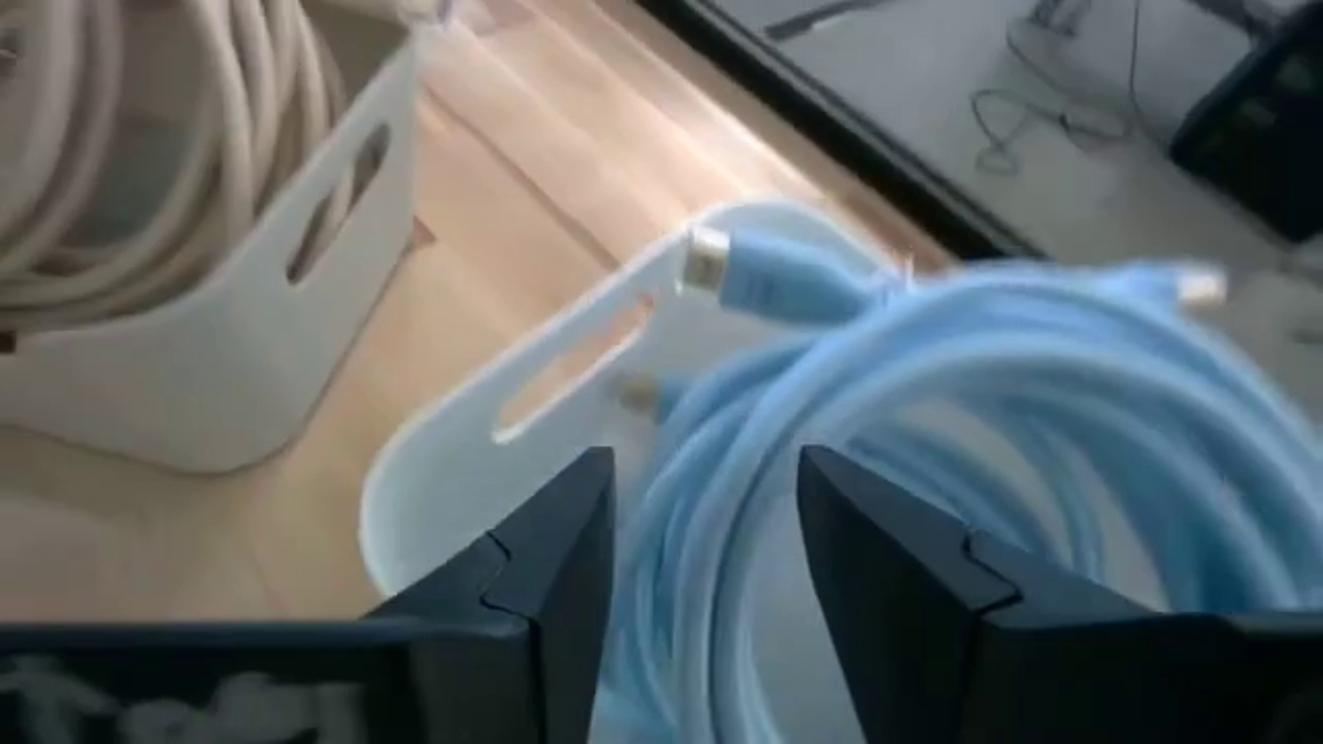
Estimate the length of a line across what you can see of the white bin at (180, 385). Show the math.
True size ≈ 13.1 cm
Edges: (102, 447), (414, 88)
Size in the image = √((414 − 102)² + (447 − 88)²) = 476 px
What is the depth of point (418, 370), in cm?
22.4
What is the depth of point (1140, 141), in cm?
215.1
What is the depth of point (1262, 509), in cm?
12.4
